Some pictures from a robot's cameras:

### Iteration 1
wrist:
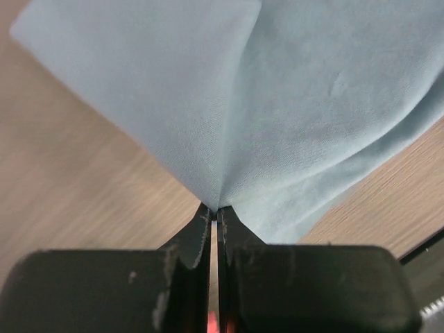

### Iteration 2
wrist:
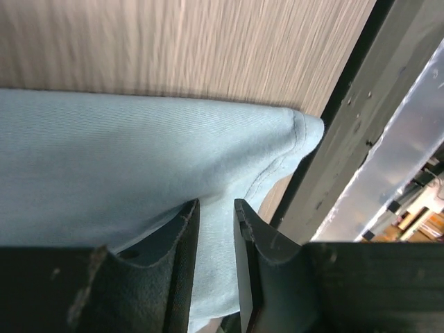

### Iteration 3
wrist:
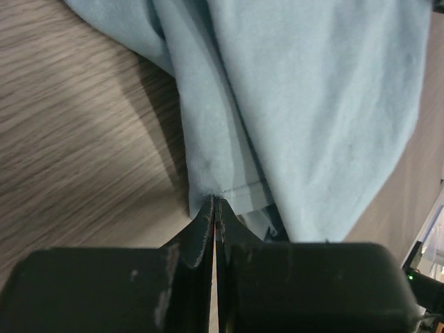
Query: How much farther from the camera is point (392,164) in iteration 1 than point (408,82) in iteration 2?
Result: 11.5 cm
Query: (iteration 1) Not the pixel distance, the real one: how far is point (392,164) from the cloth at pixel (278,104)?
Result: ~18.8 cm
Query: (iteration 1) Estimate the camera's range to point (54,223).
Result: ~33.8 cm
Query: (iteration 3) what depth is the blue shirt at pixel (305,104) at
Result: ~15.8 cm
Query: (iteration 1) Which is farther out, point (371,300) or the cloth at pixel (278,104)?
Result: the cloth at pixel (278,104)
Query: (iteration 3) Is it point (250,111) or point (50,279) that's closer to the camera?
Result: point (50,279)
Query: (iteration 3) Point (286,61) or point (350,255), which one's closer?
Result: point (350,255)
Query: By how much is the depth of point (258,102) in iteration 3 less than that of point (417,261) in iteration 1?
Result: 27.8 cm
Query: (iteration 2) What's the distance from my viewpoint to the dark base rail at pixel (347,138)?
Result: ~23.3 cm
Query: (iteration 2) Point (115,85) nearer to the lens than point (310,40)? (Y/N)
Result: Y
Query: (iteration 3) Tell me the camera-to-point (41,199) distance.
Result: ~10.5 cm
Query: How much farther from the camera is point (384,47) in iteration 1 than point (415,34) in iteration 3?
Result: 6.6 cm
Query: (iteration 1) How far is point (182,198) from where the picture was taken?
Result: ~34.1 cm
